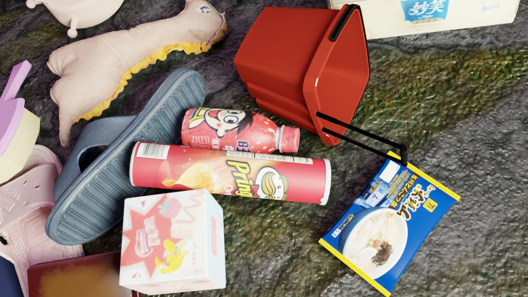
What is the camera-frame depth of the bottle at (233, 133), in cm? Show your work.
Edge pixels: (181, 125), (299, 136)
True size across the line of sight ≈ 14.4 cm
Size in pixels = √((299 - 181)² + (136 - 125)²) = 119 px
Focal length ≈ 440 px
Depth = focal length · true size / size in pixels = 440 · 14.4 / 119 = 53.2 cm
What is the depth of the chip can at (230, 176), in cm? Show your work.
Edge pixels: (130, 162), (330, 183)
True size across the line of sight ≈ 22.5 cm
Size in pixels = √((330 - 130)² + (183 - 162)²) = 201 px
Depth = focal length · true size / size in pixels = 440 · 22.5 / 201 = 49.3 cm
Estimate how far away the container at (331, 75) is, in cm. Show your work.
Edge pixels: (264, 9), (405, 166)
True size across the line of sight ≈ 23.6 cm
Size in pixels = √((405 - 264)² + (166 - 9)²) = 211 px
Depth = focal length · true size / size in pixels = 440 · 23.6 / 211 = 49.2 cm
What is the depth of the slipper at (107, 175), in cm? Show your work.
Edge pixels: (179, 68), (59, 244)
True size across the line of sight ≈ 26.4 cm
Size in pixels = √((179 - 59)² + (244 - 68)²) = 213 px
Depth = focal length · true size / size in pixels = 440 · 26.4 / 213 = 54.5 cm
